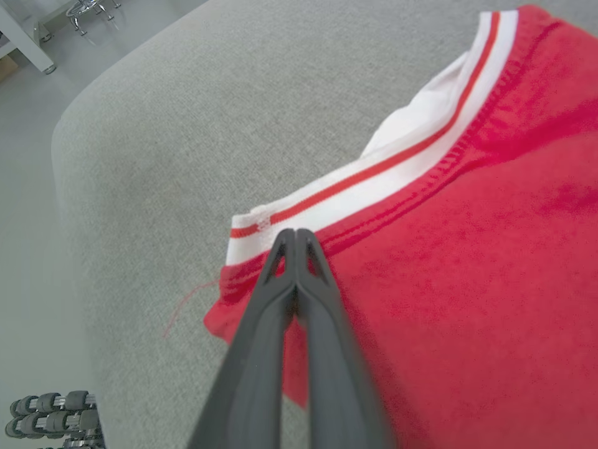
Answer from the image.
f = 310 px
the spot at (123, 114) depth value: 9.9 inches.
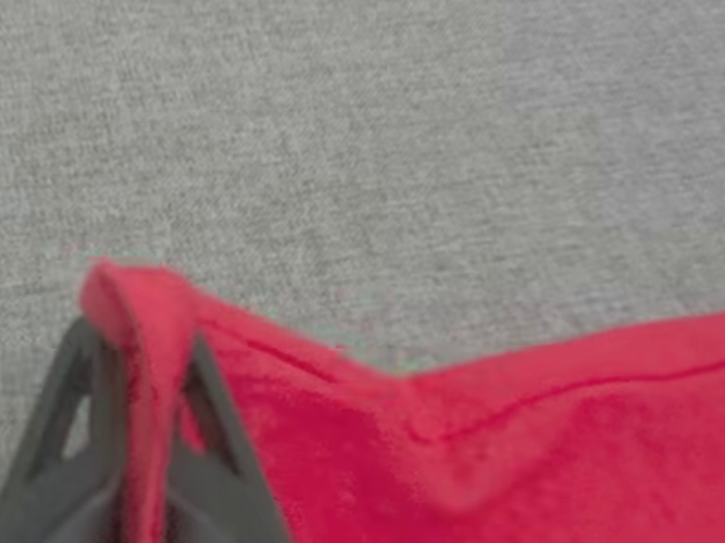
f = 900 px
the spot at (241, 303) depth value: 5.8 inches.
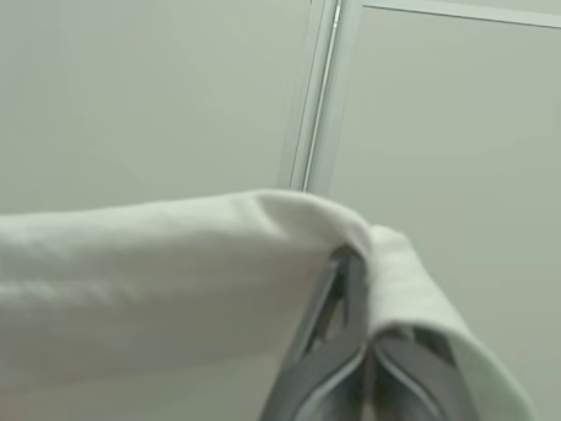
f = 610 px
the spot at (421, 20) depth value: 34.2 inches.
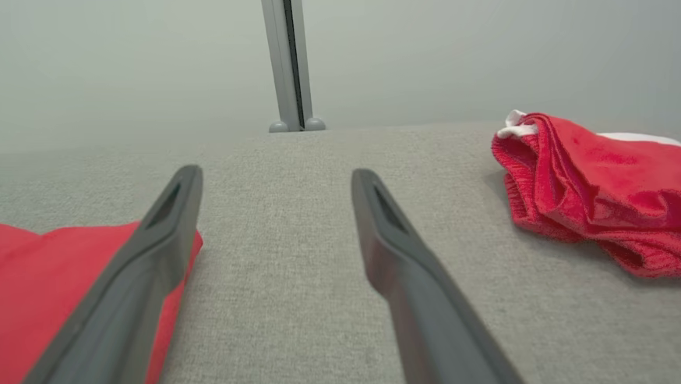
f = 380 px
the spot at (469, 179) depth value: 12.9 inches.
